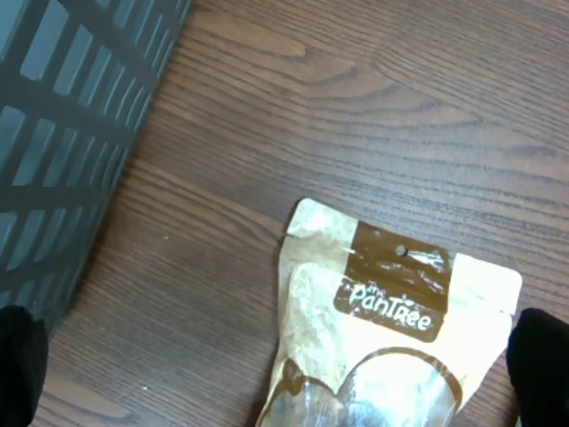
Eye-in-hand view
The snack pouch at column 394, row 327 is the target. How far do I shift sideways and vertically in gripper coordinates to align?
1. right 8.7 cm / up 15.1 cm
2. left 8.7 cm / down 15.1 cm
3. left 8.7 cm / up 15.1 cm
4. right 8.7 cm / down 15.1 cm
4.

